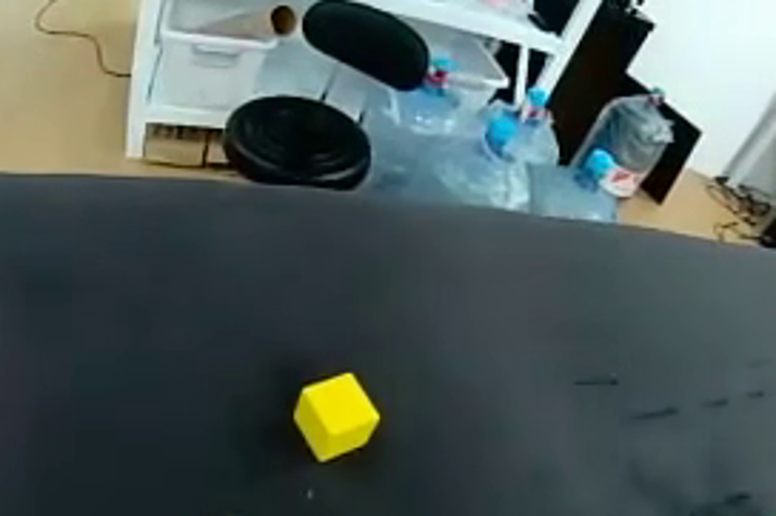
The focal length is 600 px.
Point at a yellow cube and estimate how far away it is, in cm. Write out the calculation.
Position in the image: (338, 417)
Edge pixels: (320, 383), (353, 450)
Size in pixels = sqrt((353 - 320)**2 + (450 - 383)**2) = 75 px
True size ~ 3.8 cm
Depth = focal length * true size / size in pixels = 600 * 3.8 / 75 = 30.4 cm
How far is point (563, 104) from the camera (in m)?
1.89
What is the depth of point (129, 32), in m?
1.81
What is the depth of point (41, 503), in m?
0.22
